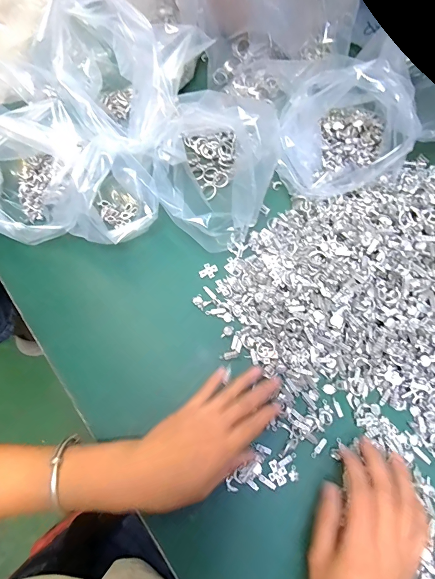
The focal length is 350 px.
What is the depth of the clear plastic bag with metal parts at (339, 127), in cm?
40.2
